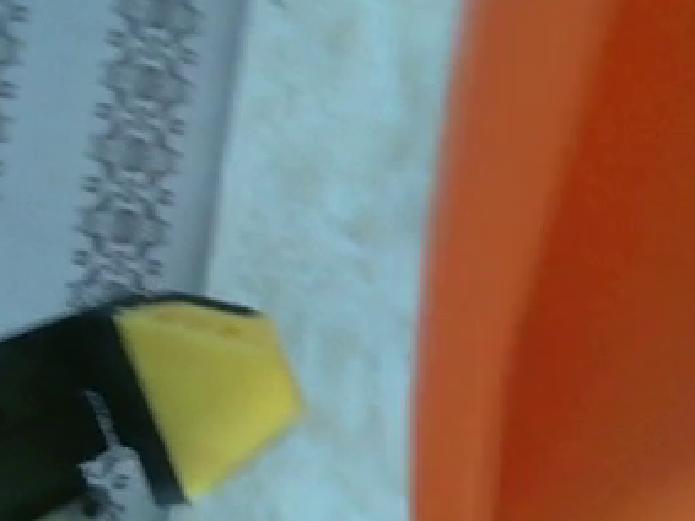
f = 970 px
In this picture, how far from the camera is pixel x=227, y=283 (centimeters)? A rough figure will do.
76 centimeters from the camera.
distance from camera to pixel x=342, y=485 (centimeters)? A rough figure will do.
It's roughly 52 centimeters from the lens.
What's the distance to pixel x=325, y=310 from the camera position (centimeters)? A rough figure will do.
Maybe 58 centimeters.
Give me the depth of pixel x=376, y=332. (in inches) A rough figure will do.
Roughly 20 inches.
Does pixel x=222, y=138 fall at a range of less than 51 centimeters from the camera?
No
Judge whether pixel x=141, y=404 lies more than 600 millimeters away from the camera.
No
